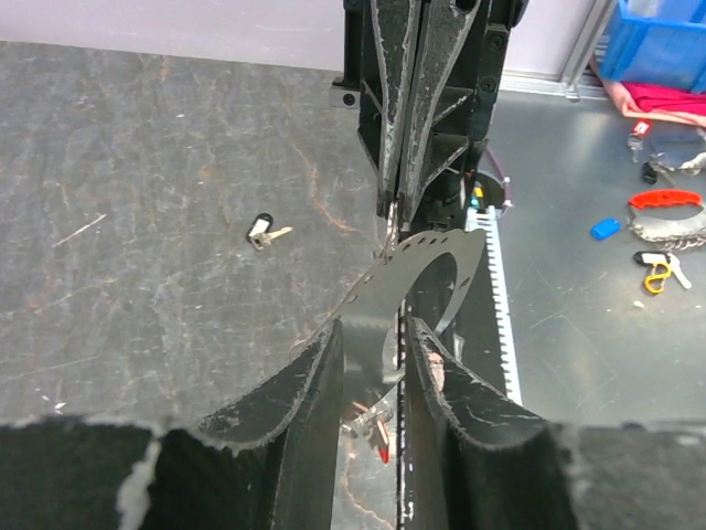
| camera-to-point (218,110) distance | 733 mm |
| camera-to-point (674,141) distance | 750 mm |
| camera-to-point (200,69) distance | 790 mm |
